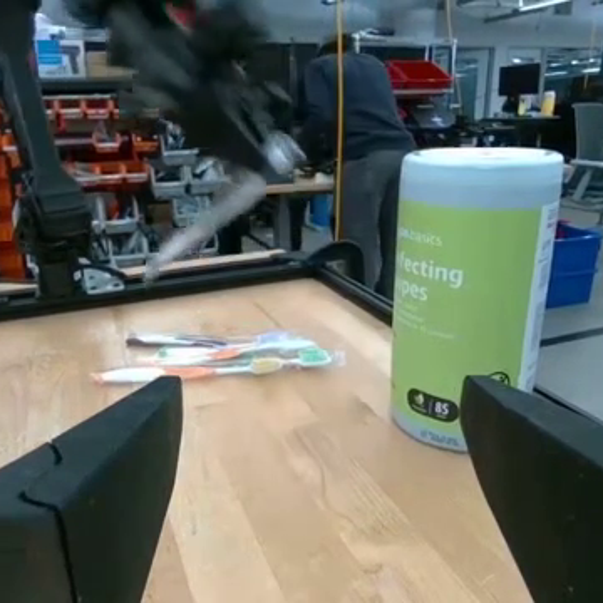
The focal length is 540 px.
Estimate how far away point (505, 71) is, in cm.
496.6
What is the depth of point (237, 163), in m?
0.44
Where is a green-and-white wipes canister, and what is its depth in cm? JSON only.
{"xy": [479, 193], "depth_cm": 33.6}
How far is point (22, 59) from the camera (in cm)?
65.5
